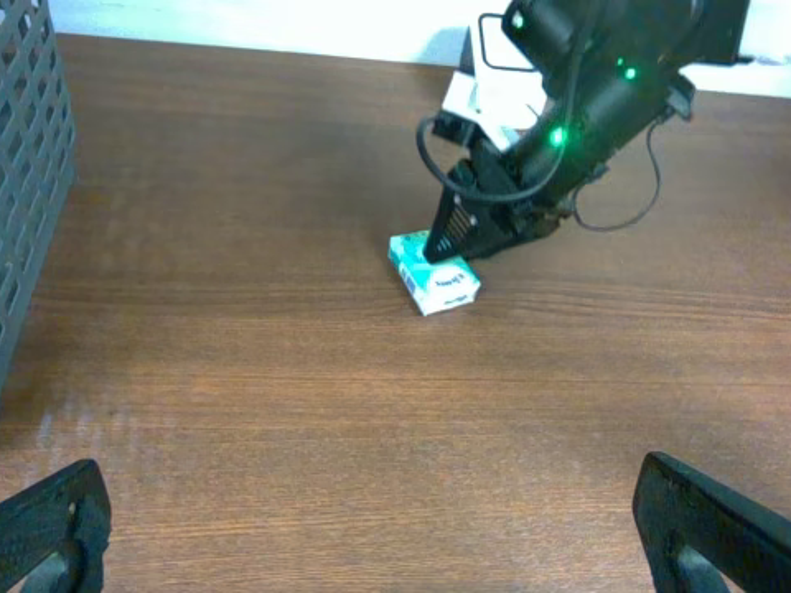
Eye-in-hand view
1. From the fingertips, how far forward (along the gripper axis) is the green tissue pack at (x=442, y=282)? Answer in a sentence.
In the pointing direction, the distance still to close between the jaws and the green tissue pack at (x=442, y=282) is 33.9 centimetres.
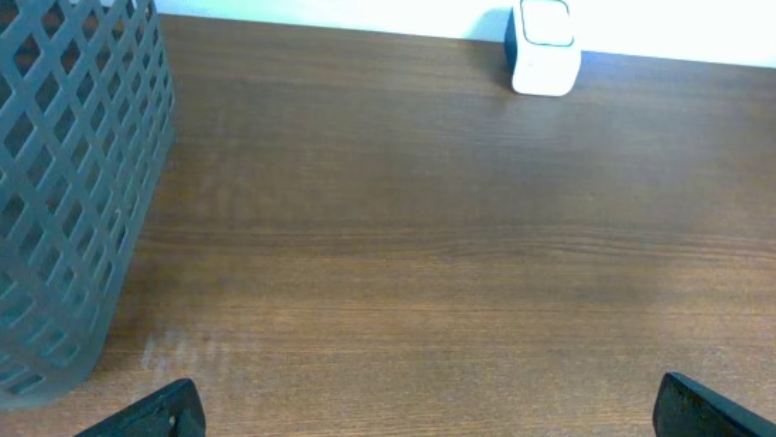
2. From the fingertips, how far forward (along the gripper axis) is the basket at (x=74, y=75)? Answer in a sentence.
In the pointing direction, the distance still to close between the jaws and the basket at (x=74, y=75) is 22.1 centimetres.
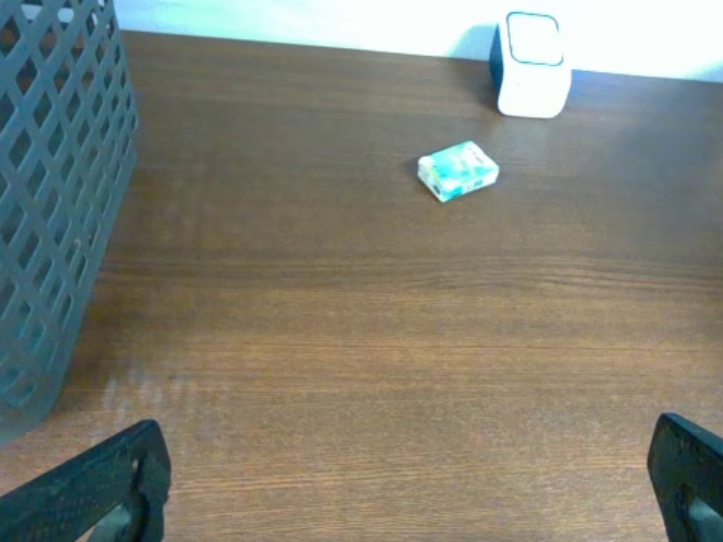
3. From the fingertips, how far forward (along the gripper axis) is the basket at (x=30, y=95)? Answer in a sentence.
In the pointing direction, the distance still to close between the jaws and the basket at (x=30, y=95) is 22.2 centimetres.
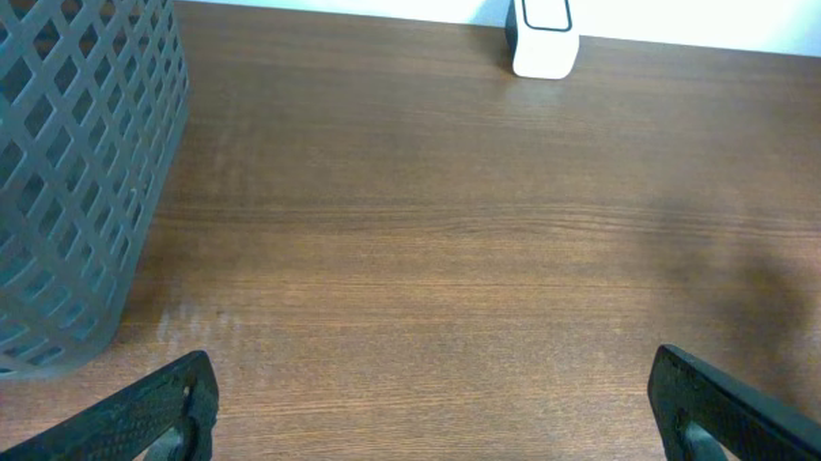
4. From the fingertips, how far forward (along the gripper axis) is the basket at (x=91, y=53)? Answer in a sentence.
In the pointing direction, the distance still to close between the jaws and the basket at (x=91, y=53) is 22.4 centimetres.
